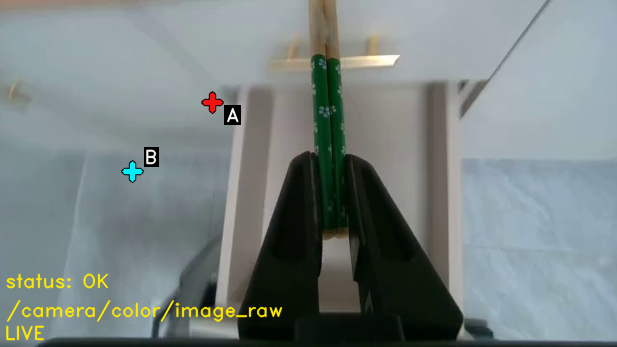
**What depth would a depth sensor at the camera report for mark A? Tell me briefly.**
I'd estimate 520 millimeters.

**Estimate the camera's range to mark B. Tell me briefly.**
Roughly 1158 millimeters.

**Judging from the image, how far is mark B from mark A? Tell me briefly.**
Somewhere around 810 millimeters.

